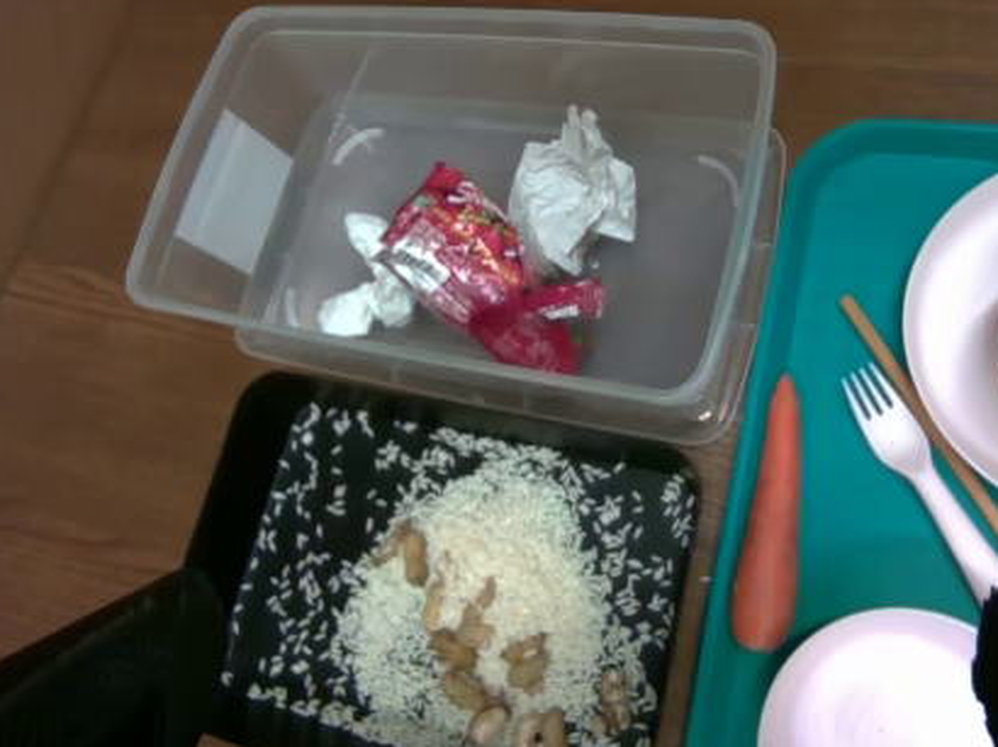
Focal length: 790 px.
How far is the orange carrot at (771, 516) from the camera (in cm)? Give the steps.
Physical span ~ 12.9 cm
Edges: (760, 651), (783, 379)
Span in the image = sqrt((783 - 760)**2 + (651 - 379)**2) = 273 px
Depth = focal length * physical span / span in the image = 790 * 12.9 / 273 = 37.3 cm
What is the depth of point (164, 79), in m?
0.598
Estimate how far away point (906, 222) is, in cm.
42.0
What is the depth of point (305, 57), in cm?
46.8
